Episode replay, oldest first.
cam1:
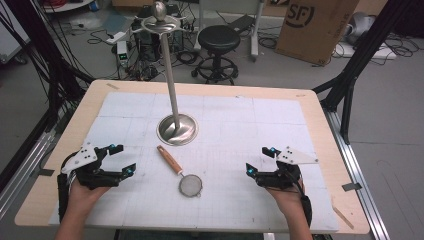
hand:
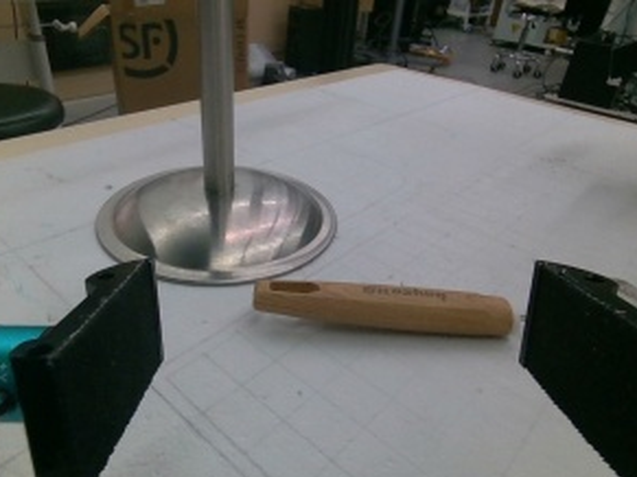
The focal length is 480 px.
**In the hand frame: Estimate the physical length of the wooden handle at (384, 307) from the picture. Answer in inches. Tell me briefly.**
I'd put the wooden handle at (384, 307) at 4.8in.

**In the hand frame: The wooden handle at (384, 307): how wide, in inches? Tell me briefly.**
I'd estimate 0.8in.

